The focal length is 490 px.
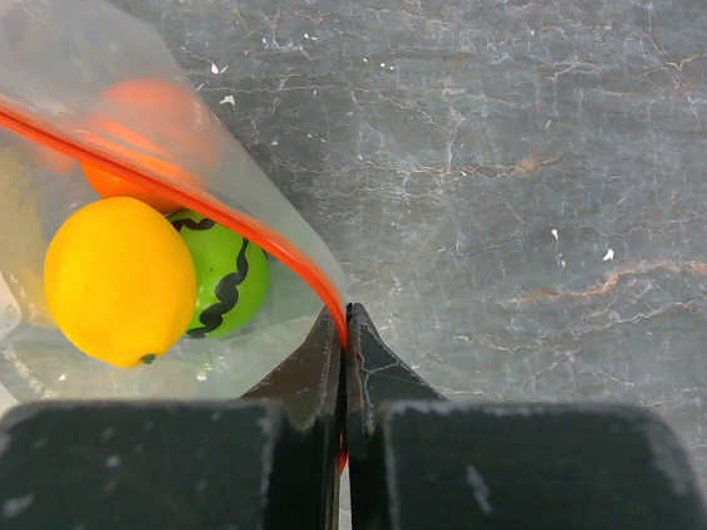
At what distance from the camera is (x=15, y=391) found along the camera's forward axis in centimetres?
34.6

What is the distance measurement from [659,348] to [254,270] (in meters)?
0.325

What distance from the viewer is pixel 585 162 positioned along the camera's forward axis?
38.0 cm

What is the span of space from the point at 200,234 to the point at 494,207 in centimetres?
22.7

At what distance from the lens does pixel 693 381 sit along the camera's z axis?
0.390m

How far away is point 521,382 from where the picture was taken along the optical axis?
377 millimetres

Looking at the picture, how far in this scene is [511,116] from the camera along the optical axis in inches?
14.74

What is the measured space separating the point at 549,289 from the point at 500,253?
0.048m

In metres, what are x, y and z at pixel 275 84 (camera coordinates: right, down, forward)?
(-0.058, -0.133, 0.358)

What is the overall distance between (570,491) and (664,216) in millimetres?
428

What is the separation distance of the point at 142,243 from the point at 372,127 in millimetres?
207

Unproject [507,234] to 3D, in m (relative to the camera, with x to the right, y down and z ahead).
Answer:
(0.118, -0.024, 0.375)

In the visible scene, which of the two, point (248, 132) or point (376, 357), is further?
point (248, 132)

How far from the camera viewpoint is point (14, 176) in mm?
341

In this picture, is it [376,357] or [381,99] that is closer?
[376,357]

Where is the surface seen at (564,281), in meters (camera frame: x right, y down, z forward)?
(0.163, 0.013, 0.380)

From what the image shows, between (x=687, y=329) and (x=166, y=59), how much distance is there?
0.451 meters

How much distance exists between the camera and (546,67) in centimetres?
37.6

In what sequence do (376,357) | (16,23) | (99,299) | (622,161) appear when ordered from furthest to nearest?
(622,161) > (16,23) > (99,299) > (376,357)

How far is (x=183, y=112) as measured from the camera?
35.3 centimetres

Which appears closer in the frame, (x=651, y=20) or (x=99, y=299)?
(x=99, y=299)

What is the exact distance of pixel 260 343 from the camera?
0.367 m

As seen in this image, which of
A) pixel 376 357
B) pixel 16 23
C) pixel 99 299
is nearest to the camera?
pixel 376 357
